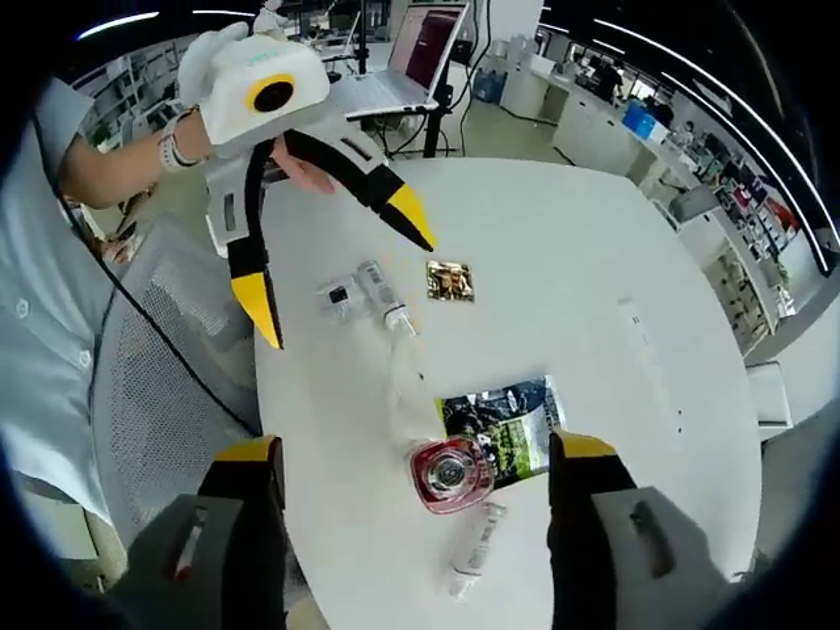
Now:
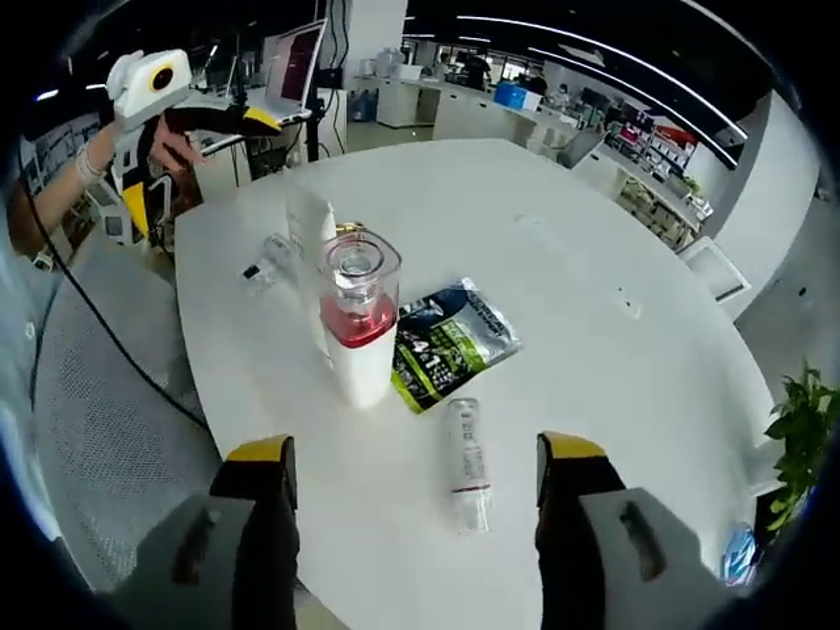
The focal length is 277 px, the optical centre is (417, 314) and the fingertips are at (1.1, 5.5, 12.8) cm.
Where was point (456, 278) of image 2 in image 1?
[541, 372]
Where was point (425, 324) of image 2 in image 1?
[495, 418]
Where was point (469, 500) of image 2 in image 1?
[459, 579]
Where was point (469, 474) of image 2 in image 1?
[470, 563]
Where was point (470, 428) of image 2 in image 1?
[490, 531]
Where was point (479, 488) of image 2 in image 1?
[472, 574]
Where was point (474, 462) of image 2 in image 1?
[479, 556]
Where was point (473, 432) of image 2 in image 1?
[490, 535]
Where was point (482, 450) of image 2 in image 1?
[489, 550]
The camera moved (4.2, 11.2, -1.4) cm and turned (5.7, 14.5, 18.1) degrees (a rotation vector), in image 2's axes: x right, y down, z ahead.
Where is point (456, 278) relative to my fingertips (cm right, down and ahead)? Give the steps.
Same point in image 1: (541, 372)
Lens distortion: small
Corrected for the turn = (541, 372) rotated by (-5.7, -14.5, -18.1) degrees = (481, 366)
Parallax in y = 366 - 278 = 88 px
Pixels from centre = 366 - 314 = 52 px
Depth = (focal length × move down - pixels from centre × move ahead) / parallax = (277 × 11.2 - 52 × (-1.4)) / 88 = (3102.4 - (-72.8)) / 88 = 3175.2 / 88 = 36.1 cm
Right of the camera = (x - centre x) × depth / focal length = (456 - 417) × 36.1 / 277 = 5.1 cm
Down from the camera = (y - centre y) × depth / focal length = (278 - 314) × 36.1 / 277 = -4.7 cm
Offset = (right, down, depth) - fingertips = (5.1, -4.7, 36.1) - (1.1, 5.5, 12.8) = (4.0, -10.2, 23.3) cm
Is that point where the fingertips would close? no
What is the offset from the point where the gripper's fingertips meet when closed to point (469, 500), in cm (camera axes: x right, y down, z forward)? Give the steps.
Same point in image 1: (459, 579)
Lens distortion: too large to triangulate
Depth by eye ≈ 17.7 cm
Right of the camera ≈ 4.0 cm
Down from the camera ≈ 14.4 cm
Offset = (right, down, depth) - fingertips = (4.0, 14.4, 17.7) - (1.1, 5.5, 12.8) = (2.9, 8.9, 4.9) cm
Is that point where the fingertips would close? no
